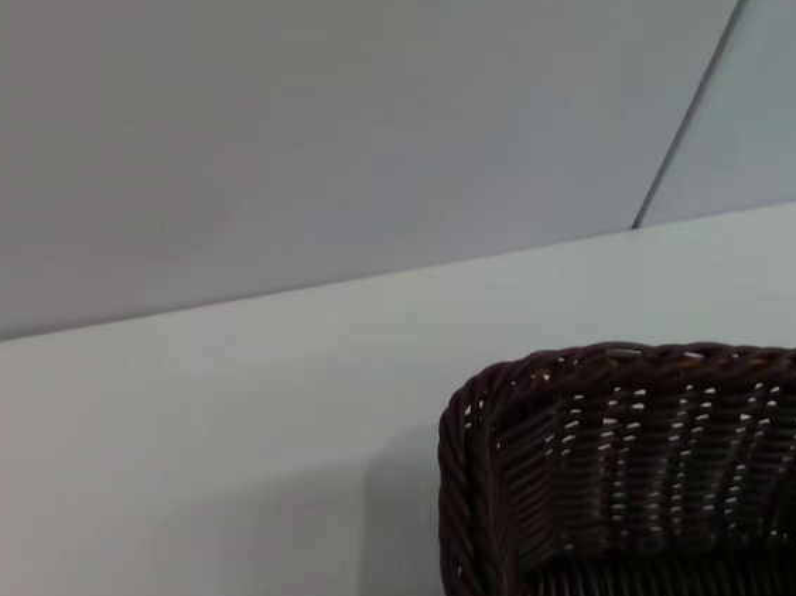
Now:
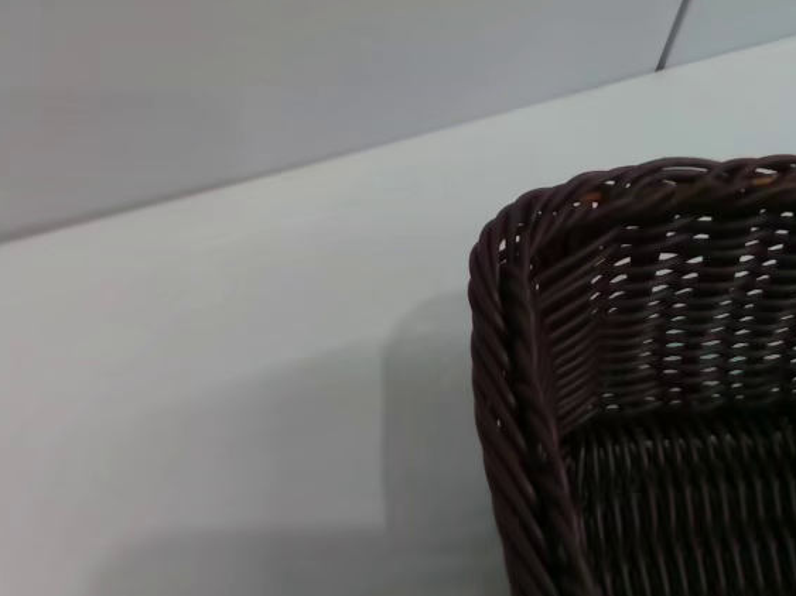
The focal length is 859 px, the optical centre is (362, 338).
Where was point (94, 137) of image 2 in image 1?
[117, 257]
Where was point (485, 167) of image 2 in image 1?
[472, 305]
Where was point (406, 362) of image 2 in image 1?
[386, 485]
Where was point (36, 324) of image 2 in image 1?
[43, 422]
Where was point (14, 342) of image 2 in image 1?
[22, 439]
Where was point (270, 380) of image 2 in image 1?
[258, 493]
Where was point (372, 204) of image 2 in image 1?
[365, 331]
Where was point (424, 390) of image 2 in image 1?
[401, 513]
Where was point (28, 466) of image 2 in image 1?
[23, 561]
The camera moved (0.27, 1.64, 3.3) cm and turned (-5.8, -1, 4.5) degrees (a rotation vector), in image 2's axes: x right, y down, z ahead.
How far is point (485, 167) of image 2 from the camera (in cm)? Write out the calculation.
Same point in image 1: (472, 305)
Lens distortion: small
With the camera's turn undone = (472, 305) rotated by (5.8, 1, -4.5) degrees = (482, 208)
Parallax in y = 208 - 167 = 41 px
Pixels from centre = 208 - 338 = -130 px
Depth = (focal length * move down - pixels from centre * move ahead) / parallax = (859 * 1.64 - (-130) * 3.3) / 41 = (1408.76 - (-429)) / 41 = 1837.76 / 41 = 44.8 cm
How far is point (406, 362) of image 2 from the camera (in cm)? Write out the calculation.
Same point in image 1: (386, 485)
Lens distortion: small
With the camera's turn undone = (386, 485) rotated by (5.8, 1, -4.5) degrees = (409, 394)
Parallax in y = 394 - 362 = 32 px
Pixels from centre = 394 - 338 = 56 px
Depth = (focal length * move down - pixels from centre * move ahead) / parallax = (859 * 1.64 - 56 * 3.3) / 32 = (1408.76 - 184.8) / 32 = 1223.96 / 32 = 38.2 cm
